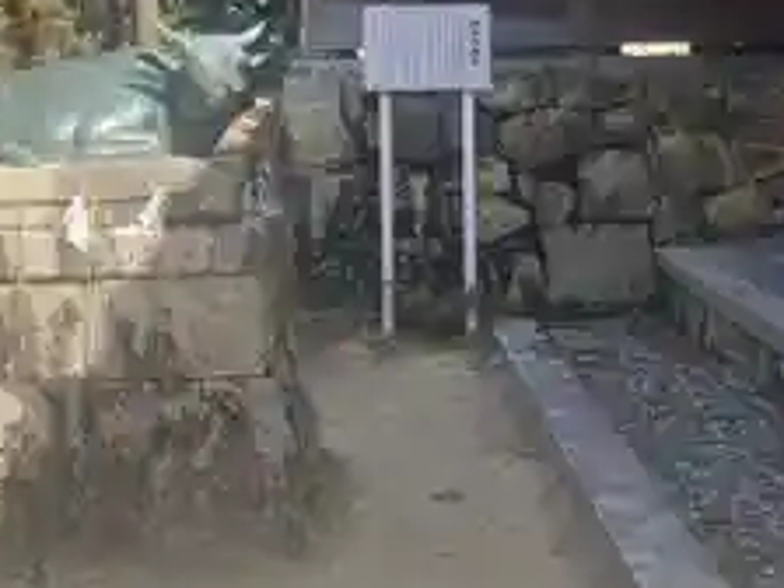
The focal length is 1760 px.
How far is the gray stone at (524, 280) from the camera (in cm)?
789.3
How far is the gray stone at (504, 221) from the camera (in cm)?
791.8
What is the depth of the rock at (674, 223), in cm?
785.9
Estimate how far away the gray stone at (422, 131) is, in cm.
797.3
